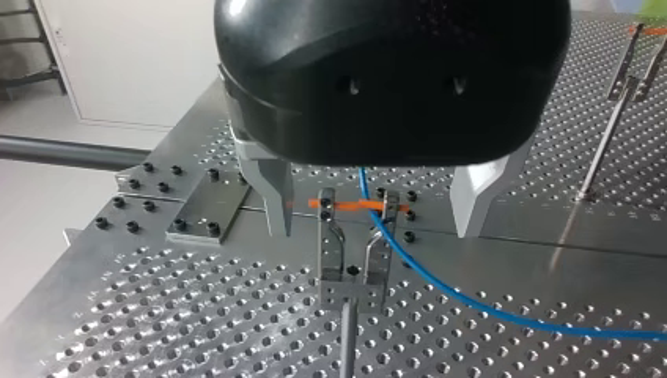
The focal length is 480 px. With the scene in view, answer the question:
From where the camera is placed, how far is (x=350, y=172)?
1.642ft

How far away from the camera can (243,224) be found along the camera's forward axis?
17.00 inches

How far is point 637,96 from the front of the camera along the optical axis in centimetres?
40.5

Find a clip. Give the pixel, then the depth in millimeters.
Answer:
(329, 249), 210 millimeters

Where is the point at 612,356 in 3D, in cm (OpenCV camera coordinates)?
(18.8, 10.5, 33.0)

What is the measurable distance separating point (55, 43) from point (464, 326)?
6.164 ft

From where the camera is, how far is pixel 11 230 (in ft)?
4.824

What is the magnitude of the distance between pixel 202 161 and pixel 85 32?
1477mm

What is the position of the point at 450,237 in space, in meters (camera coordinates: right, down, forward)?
(0.099, 0.029, 0.423)

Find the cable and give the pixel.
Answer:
(472, 303)

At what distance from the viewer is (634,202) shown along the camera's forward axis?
46.7cm

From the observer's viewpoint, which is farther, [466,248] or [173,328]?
[466,248]

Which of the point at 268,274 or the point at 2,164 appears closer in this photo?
the point at 268,274

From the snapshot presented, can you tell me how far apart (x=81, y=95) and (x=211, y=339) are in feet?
5.997

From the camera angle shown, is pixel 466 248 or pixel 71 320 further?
pixel 466 248

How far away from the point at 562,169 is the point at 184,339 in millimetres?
409

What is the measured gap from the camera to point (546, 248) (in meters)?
0.414

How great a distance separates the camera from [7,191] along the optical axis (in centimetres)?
162.1

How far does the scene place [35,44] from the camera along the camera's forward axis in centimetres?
202.7
